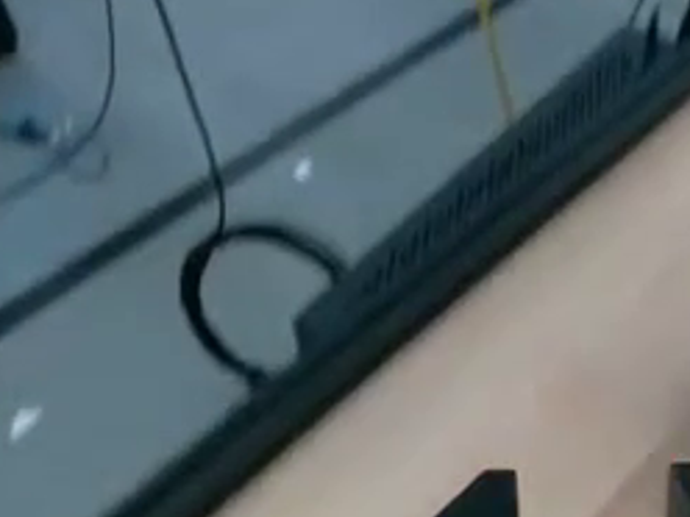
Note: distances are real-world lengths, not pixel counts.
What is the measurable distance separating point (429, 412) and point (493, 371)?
34mm

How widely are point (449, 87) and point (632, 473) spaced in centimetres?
179.5

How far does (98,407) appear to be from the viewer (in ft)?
4.956

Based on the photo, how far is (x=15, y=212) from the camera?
6.245ft

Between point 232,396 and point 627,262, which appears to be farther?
point 232,396

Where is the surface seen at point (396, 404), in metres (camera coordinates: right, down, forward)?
(0.022, 0.061, 0.372)

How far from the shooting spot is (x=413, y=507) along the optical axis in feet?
1.099

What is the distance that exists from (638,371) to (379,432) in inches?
4.38

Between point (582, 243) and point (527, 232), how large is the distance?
0.090 feet

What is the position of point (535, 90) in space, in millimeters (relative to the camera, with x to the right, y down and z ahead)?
(435, -379, 2031)

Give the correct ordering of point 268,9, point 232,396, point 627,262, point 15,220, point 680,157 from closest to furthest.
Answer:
point 627,262, point 680,157, point 232,396, point 15,220, point 268,9

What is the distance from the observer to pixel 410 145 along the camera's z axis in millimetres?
1910

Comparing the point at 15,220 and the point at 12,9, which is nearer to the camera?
the point at 15,220

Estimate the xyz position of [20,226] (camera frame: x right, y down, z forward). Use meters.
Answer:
(-0.609, -0.055, 1.872)

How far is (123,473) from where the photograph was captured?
1.405 metres

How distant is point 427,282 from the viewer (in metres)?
0.398

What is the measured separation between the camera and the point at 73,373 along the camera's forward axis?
157.0 centimetres

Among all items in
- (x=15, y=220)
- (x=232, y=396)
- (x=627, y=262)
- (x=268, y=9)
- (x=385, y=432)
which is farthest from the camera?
(x=268, y=9)

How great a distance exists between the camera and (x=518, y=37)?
86.47 inches

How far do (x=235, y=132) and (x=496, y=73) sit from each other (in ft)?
1.961

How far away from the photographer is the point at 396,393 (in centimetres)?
37.6

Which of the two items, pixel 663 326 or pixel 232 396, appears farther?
pixel 232 396

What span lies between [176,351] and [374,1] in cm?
119.8
